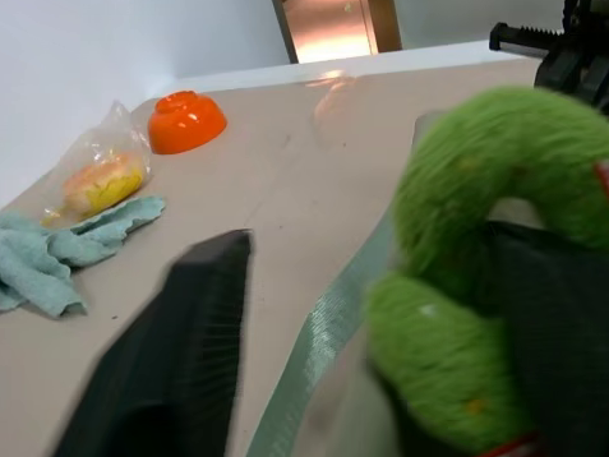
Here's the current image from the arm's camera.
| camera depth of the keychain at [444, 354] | 94 mm. |
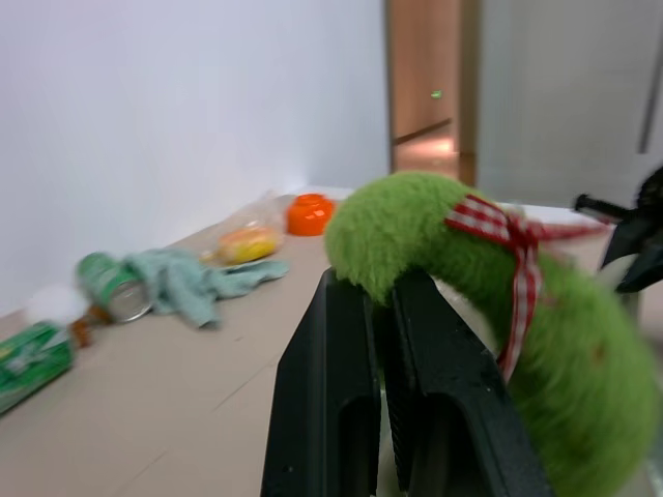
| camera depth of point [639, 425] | 81 mm. |
